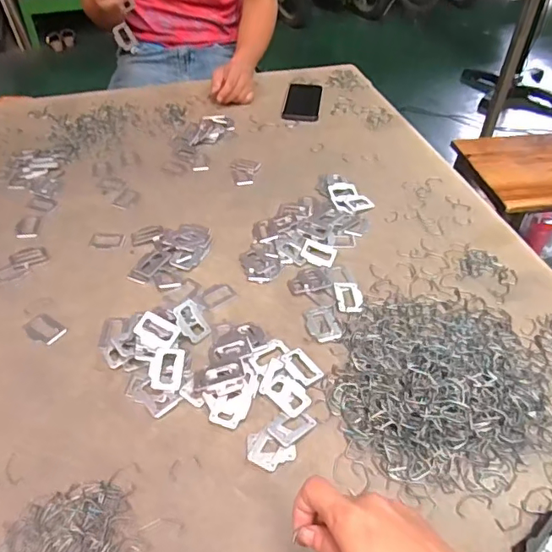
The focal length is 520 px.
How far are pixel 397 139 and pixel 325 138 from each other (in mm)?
149

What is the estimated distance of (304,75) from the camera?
4.280 feet

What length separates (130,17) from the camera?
51.34 inches

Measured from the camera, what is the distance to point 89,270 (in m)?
0.764

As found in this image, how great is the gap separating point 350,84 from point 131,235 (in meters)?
0.724

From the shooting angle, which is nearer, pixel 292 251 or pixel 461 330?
pixel 461 330

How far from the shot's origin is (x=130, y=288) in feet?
2.413

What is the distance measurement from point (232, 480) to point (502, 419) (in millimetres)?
303

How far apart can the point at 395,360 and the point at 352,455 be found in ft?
0.437

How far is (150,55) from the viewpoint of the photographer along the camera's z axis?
1424mm

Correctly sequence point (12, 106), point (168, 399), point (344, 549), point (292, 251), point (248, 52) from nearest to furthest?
point (344, 549) < point (168, 399) < point (292, 251) < point (12, 106) < point (248, 52)

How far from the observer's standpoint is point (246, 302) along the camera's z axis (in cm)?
71.8

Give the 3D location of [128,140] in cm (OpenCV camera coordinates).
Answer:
(-30.1, -27.5, 105.2)

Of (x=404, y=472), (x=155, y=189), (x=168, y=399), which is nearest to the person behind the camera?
(x=404, y=472)

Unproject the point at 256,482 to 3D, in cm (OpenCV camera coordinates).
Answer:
(-2.0, 21.5, 53.7)

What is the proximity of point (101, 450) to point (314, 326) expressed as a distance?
30.0cm

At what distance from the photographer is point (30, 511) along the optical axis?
1.661 feet

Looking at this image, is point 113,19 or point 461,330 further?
point 113,19

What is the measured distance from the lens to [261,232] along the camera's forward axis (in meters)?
0.827

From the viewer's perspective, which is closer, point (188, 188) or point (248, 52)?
point (188, 188)

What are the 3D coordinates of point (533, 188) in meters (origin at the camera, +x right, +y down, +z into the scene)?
(0.629, -0.214, 1.269)

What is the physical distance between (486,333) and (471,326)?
0.067 feet

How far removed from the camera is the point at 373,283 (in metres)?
0.754
